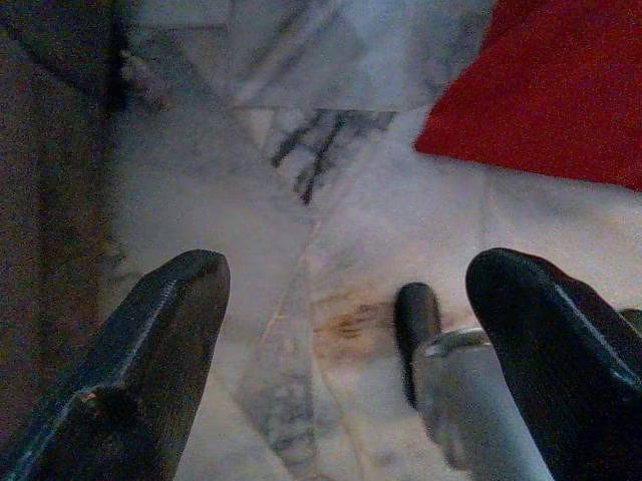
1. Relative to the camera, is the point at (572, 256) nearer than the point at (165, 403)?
No.
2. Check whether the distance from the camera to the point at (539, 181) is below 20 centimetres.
No.
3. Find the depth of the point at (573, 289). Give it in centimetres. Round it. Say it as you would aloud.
Seven centimetres.
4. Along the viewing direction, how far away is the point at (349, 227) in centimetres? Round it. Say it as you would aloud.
Sixty-four centimetres.
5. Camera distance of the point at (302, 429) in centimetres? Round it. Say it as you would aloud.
Sixty-four centimetres.
